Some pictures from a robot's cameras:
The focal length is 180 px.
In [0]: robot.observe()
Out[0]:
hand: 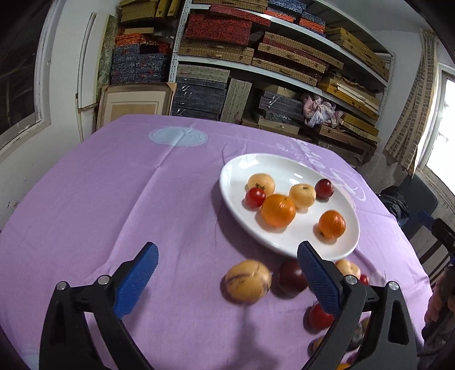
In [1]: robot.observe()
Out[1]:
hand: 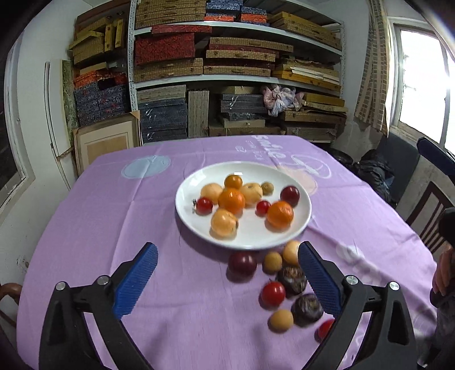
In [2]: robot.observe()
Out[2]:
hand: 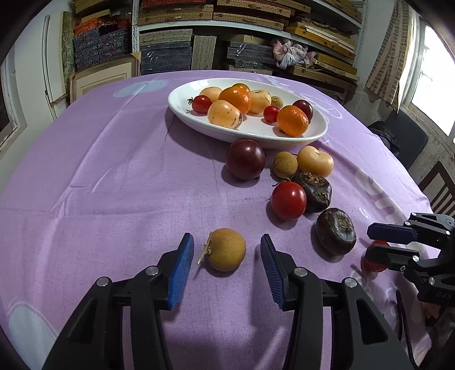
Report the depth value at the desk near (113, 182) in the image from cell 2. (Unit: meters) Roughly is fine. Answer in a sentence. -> It's 0.16 meters away.
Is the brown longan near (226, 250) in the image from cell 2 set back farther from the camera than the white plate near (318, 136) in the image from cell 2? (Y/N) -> N
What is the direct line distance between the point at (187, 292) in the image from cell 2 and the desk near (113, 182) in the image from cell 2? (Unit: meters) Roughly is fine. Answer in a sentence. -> I get 0.14 meters.
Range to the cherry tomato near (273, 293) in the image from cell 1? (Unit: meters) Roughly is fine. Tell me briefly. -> Roughly 0.18 meters from the viewpoint.
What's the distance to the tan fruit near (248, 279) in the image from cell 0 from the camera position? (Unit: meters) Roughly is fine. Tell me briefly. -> 0.15 meters.
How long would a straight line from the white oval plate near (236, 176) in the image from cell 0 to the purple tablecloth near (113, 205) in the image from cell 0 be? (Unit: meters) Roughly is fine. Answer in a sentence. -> My estimate is 0.21 meters.
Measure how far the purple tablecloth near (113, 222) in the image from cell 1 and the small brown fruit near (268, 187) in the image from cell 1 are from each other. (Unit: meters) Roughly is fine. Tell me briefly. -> 0.33 meters
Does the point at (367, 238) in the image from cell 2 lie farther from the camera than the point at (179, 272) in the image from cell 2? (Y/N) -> Y
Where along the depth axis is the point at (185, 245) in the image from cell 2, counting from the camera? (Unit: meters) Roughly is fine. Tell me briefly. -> 0.10 meters, roughly.
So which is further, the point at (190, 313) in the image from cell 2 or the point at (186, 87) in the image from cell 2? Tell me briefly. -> Probably the point at (186, 87) in the image from cell 2.
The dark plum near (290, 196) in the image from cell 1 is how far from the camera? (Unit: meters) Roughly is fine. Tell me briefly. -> Estimated at 0.33 meters.
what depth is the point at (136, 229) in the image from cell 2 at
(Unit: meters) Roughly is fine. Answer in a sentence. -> It's roughly 0.13 meters from the lens.
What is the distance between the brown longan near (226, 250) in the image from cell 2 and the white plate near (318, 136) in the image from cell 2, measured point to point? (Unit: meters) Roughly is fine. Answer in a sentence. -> They're about 0.18 meters apart.
